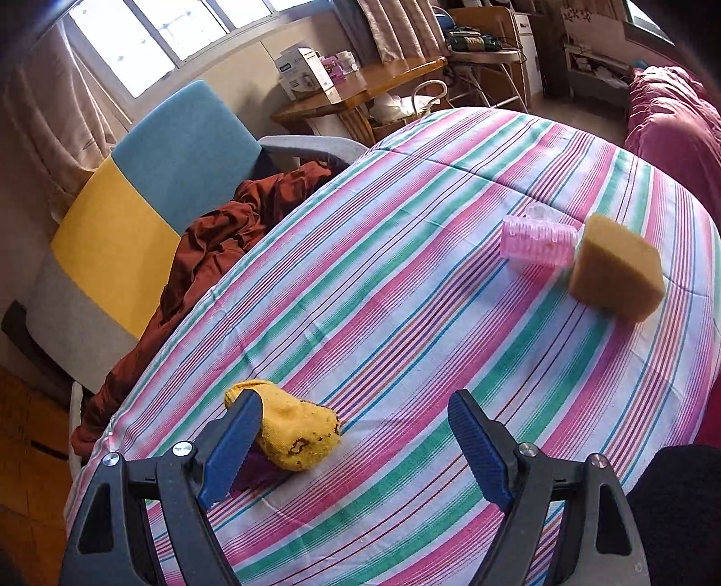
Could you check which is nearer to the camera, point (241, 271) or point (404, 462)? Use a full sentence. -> Of point (404, 462) and point (241, 271), the one nearer the lens is point (404, 462).
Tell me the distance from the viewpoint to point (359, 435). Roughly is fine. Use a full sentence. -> The picture puts point (359, 435) at a depth of 19 cm.
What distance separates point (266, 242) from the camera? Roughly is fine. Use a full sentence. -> The picture puts point (266, 242) at a depth of 36 cm.
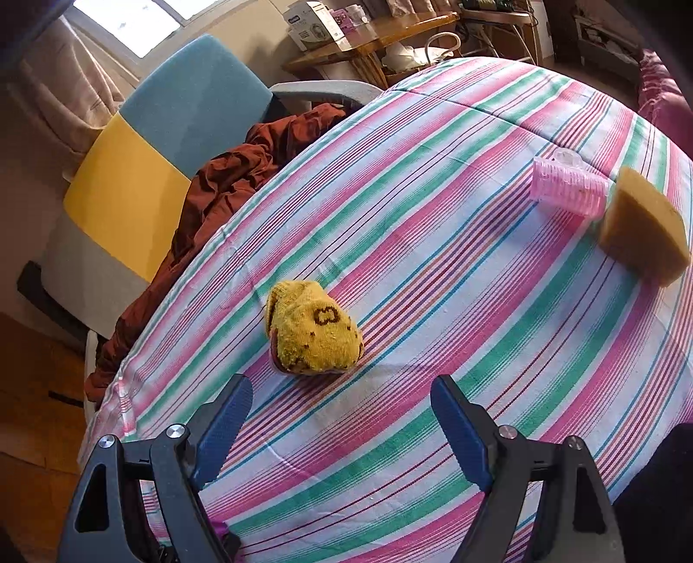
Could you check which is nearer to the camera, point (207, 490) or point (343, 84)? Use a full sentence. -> Of point (343, 84) and point (207, 490), the one nearer the lens is point (207, 490).
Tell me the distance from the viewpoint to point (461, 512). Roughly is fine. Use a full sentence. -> The picture puts point (461, 512) at a depth of 11 cm.
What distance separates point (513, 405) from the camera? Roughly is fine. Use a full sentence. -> The picture puts point (513, 405) at a depth of 12 cm.
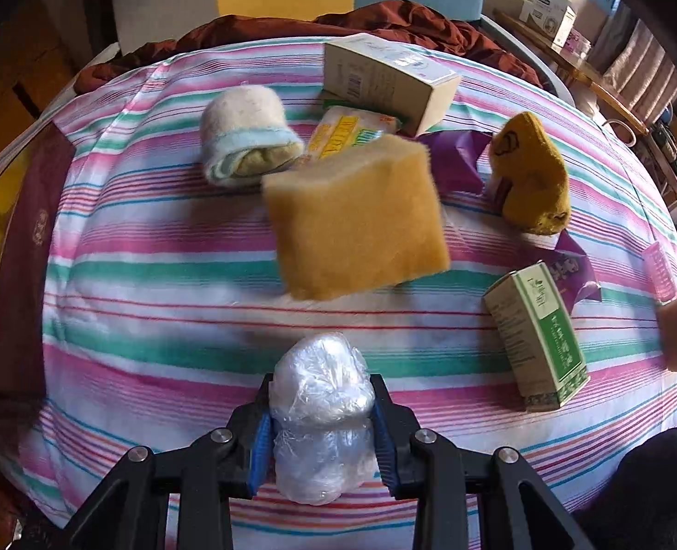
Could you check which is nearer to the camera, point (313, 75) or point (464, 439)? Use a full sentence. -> Of point (464, 439) and point (313, 75), the one nearer the lens is point (464, 439).
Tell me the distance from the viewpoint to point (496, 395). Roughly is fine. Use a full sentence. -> The picture puts point (496, 395) at a depth of 13 cm.
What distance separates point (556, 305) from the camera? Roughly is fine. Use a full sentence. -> The picture puts point (556, 305) at a depth of 12 cm.
